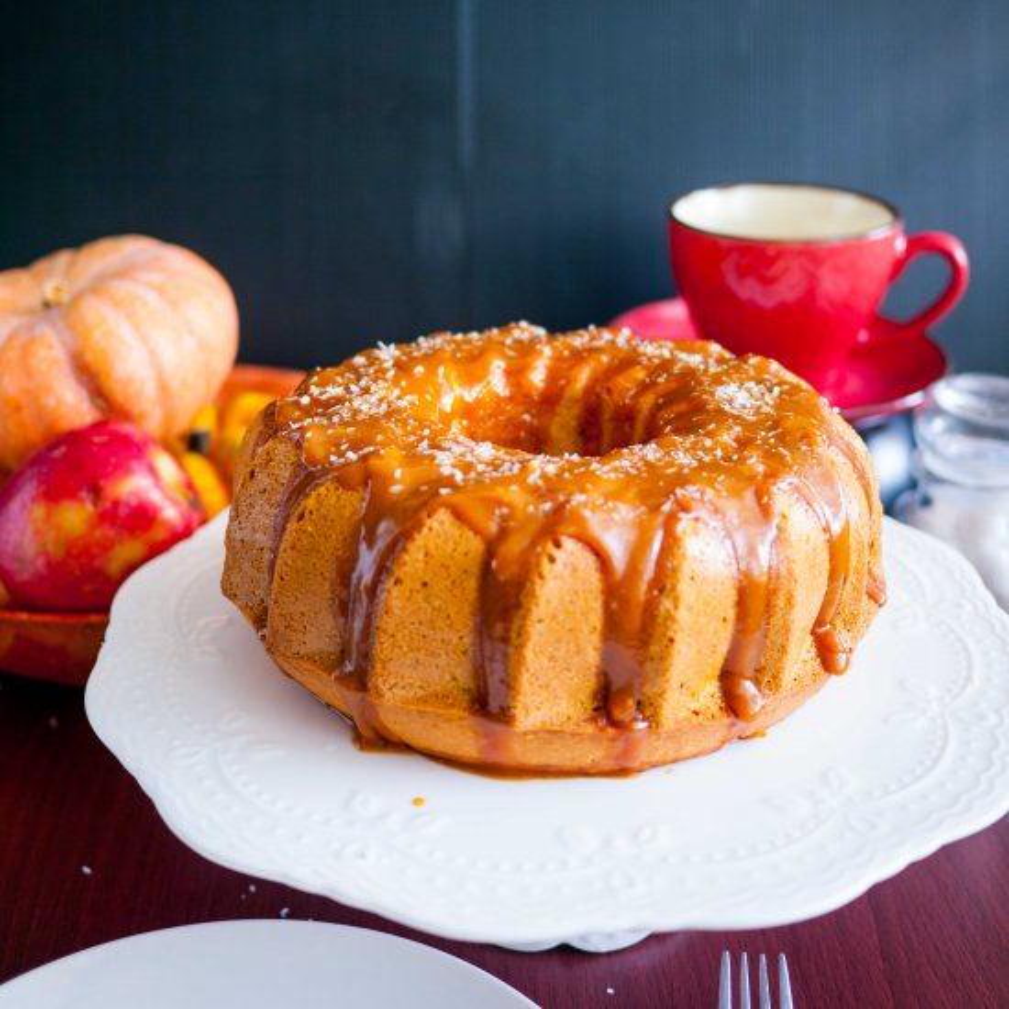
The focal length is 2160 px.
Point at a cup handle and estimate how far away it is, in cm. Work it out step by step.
Position in the image: (953, 285)
Edge pixels: (929, 327), (940, 232)
Apparent size = sqrt((940 - 929)**2 + (327 - 232)**2) = 96 px
Physical size ~ 4.2 cm
Distance = focal length * physical size / apparent size = 2160 * 4.2 / 96 = 94.5 cm
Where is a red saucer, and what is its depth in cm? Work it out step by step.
Position in the image: (859, 378)
Edge pixels: (617, 316), (936, 378)
Apparent size = sqrt((936 - 617)**2 + (378 - 316)**2) = 325 px
Physical size ~ 14.7 cm
Distance = focal length * physical size / apparent size = 2160 * 14.7 / 325 = 97.7 cm
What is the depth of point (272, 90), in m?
1.019
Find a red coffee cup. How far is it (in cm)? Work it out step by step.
Position in the image: (798, 270)
Edge pixels: (670, 255), (964, 288)
Apparent size = sqrt((964 - 670)**2 + (288 - 255)**2) = 296 px
Physical size ~ 12.8 cm
Distance = focal length * physical size / apparent size = 2160 * 12.8 / 296 = 93.4 cm
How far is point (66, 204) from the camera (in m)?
1.048
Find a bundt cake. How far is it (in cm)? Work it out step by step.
Position in the image: (558, 543)
Edge pixels: (228, 538), (877, 554)
Apparent size = sqrt((877 - 228)**2 + (554 - 538)**2) = 649 px
Physical size ~ 21.2 cm
Distance = focal length * physical size / apparent size = 2160 * 21.2 / 649 = 70.6 cm
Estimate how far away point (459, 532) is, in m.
0.692
